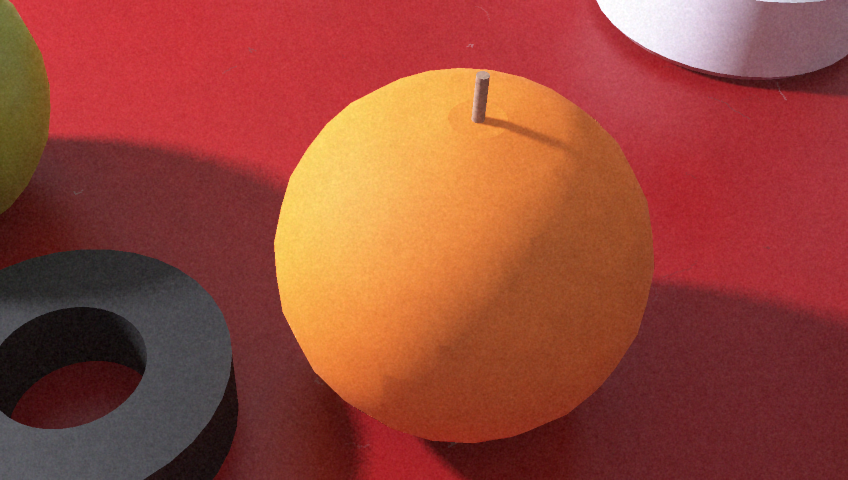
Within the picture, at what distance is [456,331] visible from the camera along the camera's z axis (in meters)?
0.189

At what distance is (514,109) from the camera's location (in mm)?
203

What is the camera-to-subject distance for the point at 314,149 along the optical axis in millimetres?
211

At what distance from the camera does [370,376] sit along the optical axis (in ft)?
0.653

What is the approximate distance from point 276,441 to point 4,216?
0.335 ft

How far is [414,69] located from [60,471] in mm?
174

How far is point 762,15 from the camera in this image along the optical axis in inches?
12.40

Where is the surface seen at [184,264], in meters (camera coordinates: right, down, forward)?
(-0.060, 0.006, 0.269)

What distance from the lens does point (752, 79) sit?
33.6 cm

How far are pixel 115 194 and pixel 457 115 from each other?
0.406 ft

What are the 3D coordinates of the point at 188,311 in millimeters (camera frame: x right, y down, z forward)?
(-52, 16, 233)

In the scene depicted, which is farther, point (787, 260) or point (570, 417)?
point (787, 260)

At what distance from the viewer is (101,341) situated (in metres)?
0.241

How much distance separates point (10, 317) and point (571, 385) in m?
0.121

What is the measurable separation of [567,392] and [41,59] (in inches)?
5.97

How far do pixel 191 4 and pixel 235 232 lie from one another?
0.356 ft

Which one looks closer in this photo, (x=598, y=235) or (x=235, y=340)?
(x=598, y=235)

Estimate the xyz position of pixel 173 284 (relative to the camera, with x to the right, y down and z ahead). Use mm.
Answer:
(-56, 10, 238)

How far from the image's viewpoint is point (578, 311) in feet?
0.634

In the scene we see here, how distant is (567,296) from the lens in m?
0.191

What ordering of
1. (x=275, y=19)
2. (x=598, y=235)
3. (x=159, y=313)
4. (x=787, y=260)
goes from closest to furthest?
(x=598, y=235)
(x=159, y=313)
(x=787, y=260)
(x=275, y=19)

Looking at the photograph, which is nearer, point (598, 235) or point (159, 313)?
point (598, 235)

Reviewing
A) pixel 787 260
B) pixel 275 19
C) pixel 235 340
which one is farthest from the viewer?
pixel 275 19
